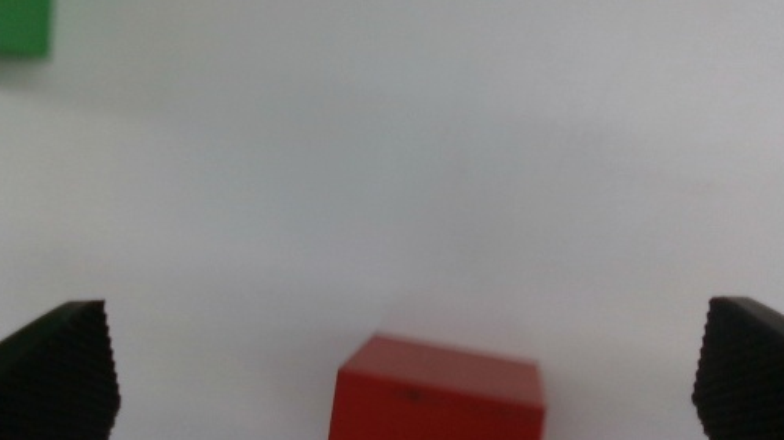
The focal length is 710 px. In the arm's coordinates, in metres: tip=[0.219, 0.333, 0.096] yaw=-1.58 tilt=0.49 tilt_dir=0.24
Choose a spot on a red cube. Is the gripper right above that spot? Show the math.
Red cube: pixel (428, 395)
Where the gripper would land: (440, 315)
Error right in the picture ~ -0.001 m
Error up in the picture ~ -0.015 m
Picture right, in the arm's axes = (cos(yaw), sin(yaw)) = (cos(-1.58), sin(-1.58)) = (-0.009, -1.000)
Picture up, in the arm's axes = (-sin(yaw), cos(yaw)) = (1.000, -0.009)
Move = error right * picture right + error up * picture up = -0.001 * (-0.009, -1.000) + (-0.015) * (1.000, -0.009) = (-0.015, 0.001) m
New position = tip + move = (0.219, 0.333) + (-0.015, 0.001) = (0.204, 0.334) m
Length of the move = sqrt((-0.015)**2 + 0.001**2) = 0.015 m
Lined up (within 0.02 m)? 0.015 < 0.02, so yes
